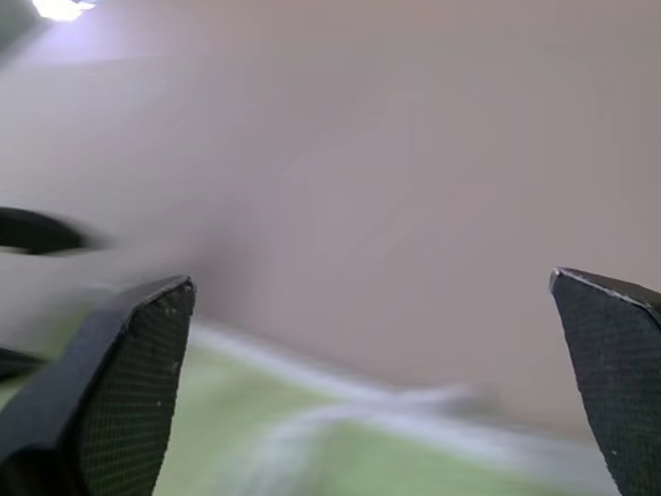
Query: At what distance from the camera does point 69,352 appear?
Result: ~6.6 cm
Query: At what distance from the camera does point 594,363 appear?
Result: ~8.8 cm
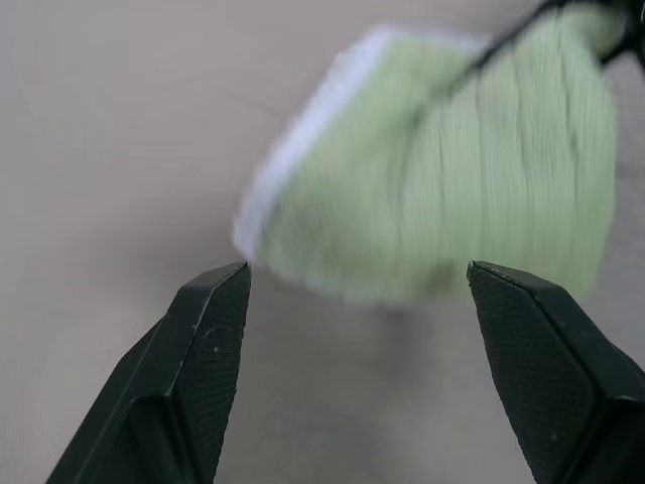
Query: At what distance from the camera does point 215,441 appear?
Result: ~7.2 cm
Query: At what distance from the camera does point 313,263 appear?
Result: ~10.5 cm
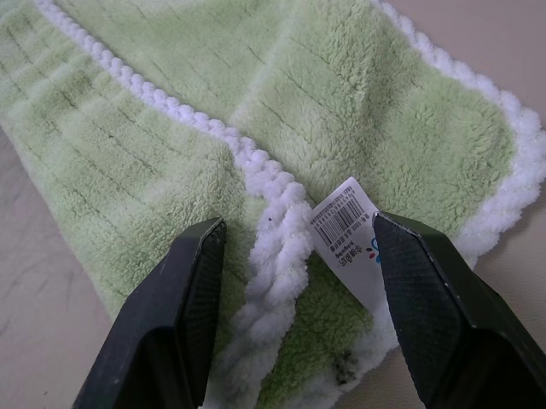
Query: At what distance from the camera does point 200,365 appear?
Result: ~6.7 cm
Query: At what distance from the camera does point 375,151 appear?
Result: ~10.8 cm
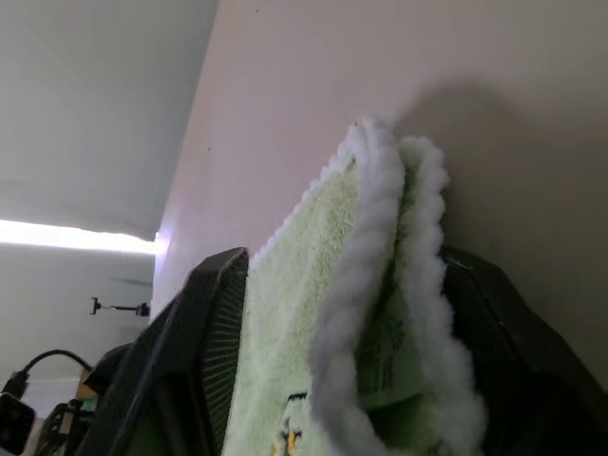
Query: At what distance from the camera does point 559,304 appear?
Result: ~6.8 cm
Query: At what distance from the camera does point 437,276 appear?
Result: ~7.4 cm
